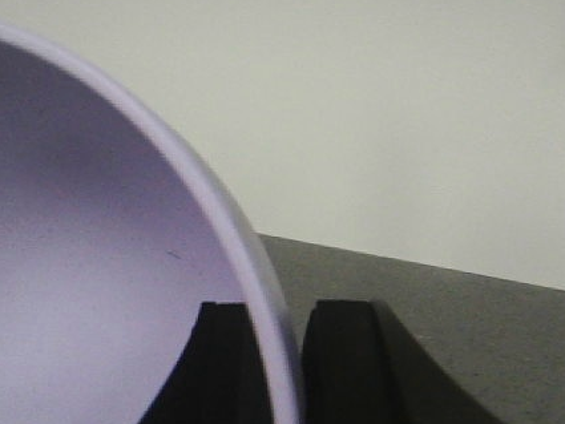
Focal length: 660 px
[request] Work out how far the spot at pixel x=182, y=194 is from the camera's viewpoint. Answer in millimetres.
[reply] 133
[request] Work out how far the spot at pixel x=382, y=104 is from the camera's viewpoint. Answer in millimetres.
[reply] 749
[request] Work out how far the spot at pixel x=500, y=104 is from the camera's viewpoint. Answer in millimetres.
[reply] 694
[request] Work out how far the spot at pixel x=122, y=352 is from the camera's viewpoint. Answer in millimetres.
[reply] 159
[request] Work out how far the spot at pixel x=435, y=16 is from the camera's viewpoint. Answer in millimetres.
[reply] 687
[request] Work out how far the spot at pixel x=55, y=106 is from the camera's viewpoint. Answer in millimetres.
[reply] 131
